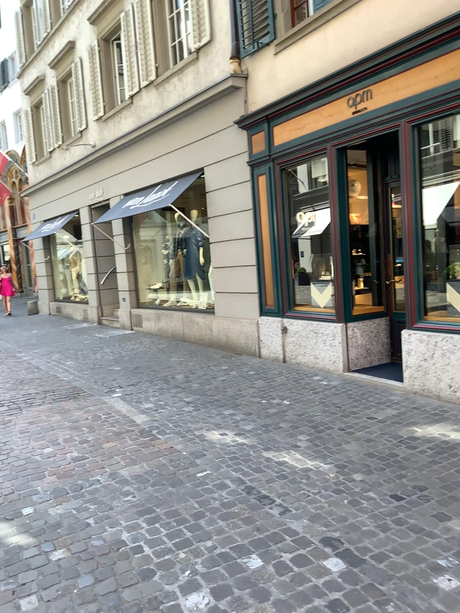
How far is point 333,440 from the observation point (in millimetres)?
4188

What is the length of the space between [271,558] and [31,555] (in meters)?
1.30

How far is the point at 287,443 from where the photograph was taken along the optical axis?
13.8 ft

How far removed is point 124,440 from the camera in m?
4.44

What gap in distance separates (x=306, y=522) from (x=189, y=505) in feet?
2.44

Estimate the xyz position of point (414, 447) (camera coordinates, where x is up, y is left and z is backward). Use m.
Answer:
(-1.10, -1.41, -3.94)

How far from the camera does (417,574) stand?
245 centimetres

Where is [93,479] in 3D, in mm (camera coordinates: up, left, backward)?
(-1251, 987, -3672)

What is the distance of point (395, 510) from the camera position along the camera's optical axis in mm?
3055

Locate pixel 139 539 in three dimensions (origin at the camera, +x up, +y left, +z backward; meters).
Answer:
(-1.30, 0.51, -2.85)

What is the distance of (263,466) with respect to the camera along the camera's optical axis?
3.75 meters

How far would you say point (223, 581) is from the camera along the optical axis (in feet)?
8.06

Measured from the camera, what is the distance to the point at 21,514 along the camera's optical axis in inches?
128

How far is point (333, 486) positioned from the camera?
3.39m
